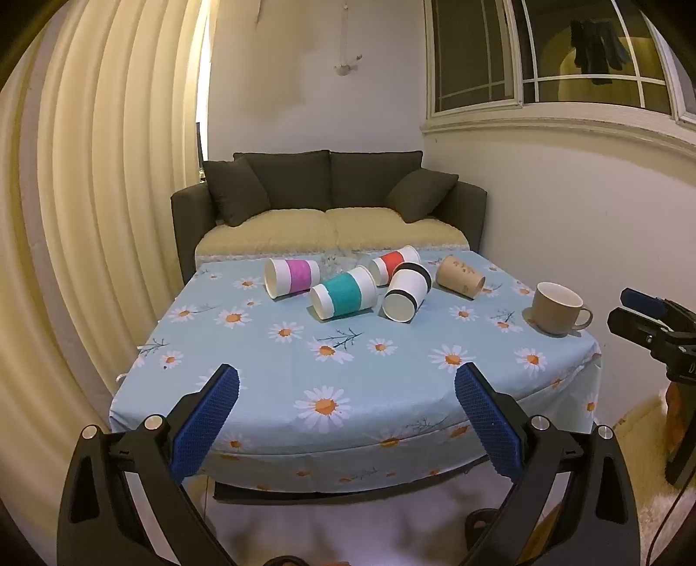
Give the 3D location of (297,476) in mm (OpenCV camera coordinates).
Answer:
(-71, 251, 297)

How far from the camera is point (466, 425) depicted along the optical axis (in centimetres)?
30.4

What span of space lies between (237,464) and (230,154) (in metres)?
1.634

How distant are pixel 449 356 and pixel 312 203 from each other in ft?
4.063

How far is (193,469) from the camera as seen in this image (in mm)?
61

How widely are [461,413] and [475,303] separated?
0.255 m

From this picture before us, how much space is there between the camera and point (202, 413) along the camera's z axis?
7.4cm

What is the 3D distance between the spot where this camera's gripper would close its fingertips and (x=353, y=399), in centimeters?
17.4

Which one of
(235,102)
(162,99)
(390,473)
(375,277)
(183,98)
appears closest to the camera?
(390,473)

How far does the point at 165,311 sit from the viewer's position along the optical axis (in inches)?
41.07

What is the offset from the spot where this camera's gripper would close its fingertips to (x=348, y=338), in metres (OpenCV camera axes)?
(-0.002, 0.034, 0.253)

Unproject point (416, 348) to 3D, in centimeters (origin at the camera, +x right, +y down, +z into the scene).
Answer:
(9.4, 8.1, 36.6)

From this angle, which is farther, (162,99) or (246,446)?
(162,99)

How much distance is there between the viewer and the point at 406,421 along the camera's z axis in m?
0.273

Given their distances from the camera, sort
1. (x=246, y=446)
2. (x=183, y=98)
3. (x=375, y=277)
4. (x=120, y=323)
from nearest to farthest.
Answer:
(x=246, y=446) → (x=375, y=277) → (x=120, y=323) → (x=183, y=98)

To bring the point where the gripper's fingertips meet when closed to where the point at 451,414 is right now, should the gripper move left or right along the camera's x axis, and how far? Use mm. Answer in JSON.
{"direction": "right", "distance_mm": 124}

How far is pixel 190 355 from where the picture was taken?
1.072 feet

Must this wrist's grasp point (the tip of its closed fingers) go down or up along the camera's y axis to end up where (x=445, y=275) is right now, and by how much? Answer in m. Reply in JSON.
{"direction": "up", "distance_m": 0.065}

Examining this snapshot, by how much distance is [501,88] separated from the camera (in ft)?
2.476

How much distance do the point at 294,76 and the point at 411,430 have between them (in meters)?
1.765

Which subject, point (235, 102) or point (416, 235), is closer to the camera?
point (416, 235)

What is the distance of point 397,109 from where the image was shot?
4.571ft

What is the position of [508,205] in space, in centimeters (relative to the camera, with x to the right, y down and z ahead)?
(64.4, -34.9, 91.5)

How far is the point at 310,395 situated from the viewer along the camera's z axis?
0.936ft

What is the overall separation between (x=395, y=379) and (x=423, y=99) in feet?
5.787

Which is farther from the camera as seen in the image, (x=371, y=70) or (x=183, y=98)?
(x=371, y=70)

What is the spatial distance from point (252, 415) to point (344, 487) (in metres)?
0.231
